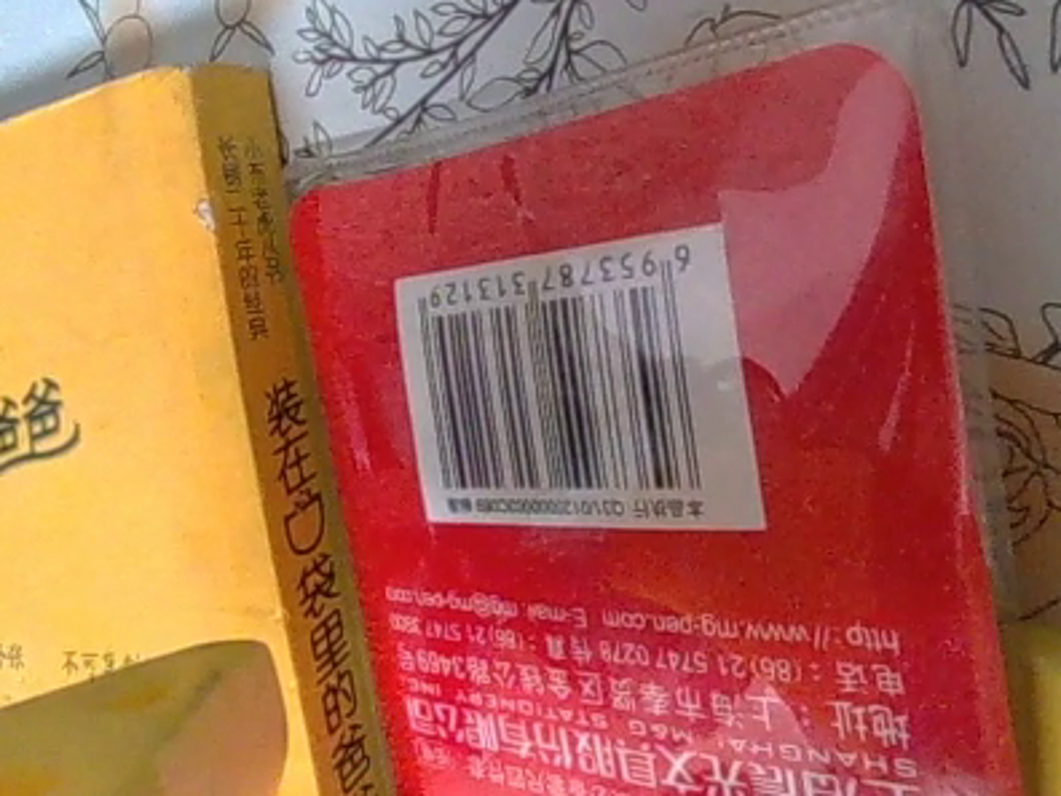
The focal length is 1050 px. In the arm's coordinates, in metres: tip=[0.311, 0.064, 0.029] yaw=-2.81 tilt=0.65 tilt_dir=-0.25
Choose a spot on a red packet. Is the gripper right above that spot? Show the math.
Red packet: at (639, 451)
Where the gripper would land: (646, 673)
Error right in the image ≈ 0.000 m
Error up in the image ≈ 0.020 m
Image right, in the arm's axes = (cos(yaw), sin(yaw)) = (cos(-2.81), sin(-2.81)) = (-0.946, -0.326)
Image up, in the arm's axes = (-sin(yaw), cos(yaw)) = (0.326, -0.946)
Move = error right × image right + error up × image up = 0.000 × (-0.946, -0.326) + 0.020 × (0.326, -0.946) = (0.007, -0.019) m
Goal = tip + move = (0.311, 0.064) + (0.007, -0.019) = (0.318, 0.045) m
Length of the move = √(0.007² + (-0.019)²) = 0.02025 m
Lined up (within 0.02 m)? 0.02025 ≥ 0.02, so no
